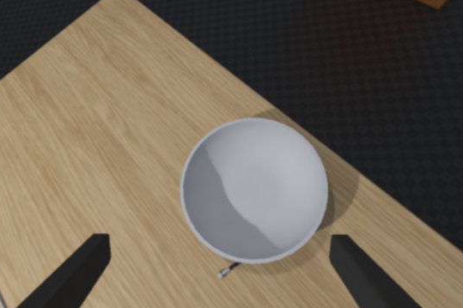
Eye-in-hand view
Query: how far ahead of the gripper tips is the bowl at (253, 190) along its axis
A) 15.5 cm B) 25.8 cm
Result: A)
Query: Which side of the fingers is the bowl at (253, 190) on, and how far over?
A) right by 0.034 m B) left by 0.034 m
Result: A)
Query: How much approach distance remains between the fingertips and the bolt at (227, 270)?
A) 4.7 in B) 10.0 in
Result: A)
